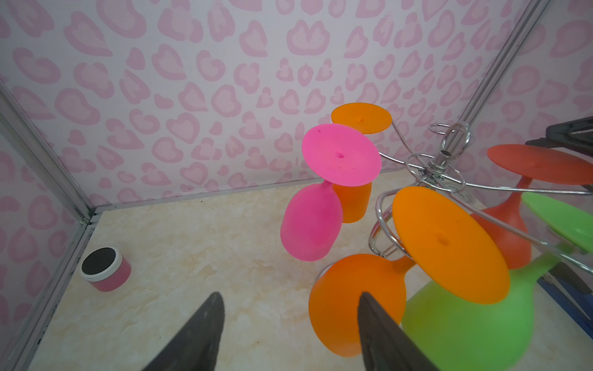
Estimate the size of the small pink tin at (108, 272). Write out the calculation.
Real size ≈ 7.9 cm
Edge pixels: (91, 253), (119, 285)
Size in pixels = √((119 − 91)² + (285 − 253)²) = 43 px
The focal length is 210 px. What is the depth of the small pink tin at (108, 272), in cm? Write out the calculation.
Distance from the camera = focal length × real size ÷ size in pixels = 210 × 7.9 ÷ 43 = 38.6 cm
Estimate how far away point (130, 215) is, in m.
0.540
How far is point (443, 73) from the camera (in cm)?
60.5
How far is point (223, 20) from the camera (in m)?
0.411
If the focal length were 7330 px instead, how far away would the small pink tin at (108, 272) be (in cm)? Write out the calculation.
Distance from the camera = focal length × real size ÷ size in pixels = 7330 × 7.9 ÷ 43 = 1346.7 cm
